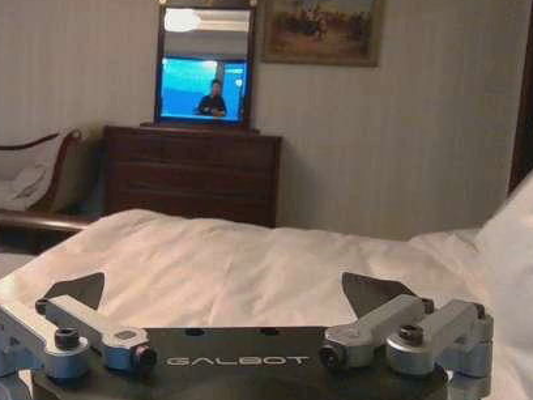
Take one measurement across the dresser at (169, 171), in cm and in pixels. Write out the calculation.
Real size ≈ 109.8 cm
Opposite edges: (106, 166), (277, 180)
Apparent size = √((277 − 106)² + (180 − 166)²) = 172 px
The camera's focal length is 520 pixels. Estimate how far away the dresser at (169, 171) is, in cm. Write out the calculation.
Depth = focal length × real size ÷ apparent size = 520 × 109.8 ÷ 172 = 332.0 cm
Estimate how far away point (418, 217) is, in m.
3.544
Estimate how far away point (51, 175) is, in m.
3.166
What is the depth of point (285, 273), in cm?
125.6
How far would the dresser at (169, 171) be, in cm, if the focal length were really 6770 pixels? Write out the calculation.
Depth = focal length × real size ÷ apparent size = 6770 × 109.8 ÷ 172 = 4321.8 cm
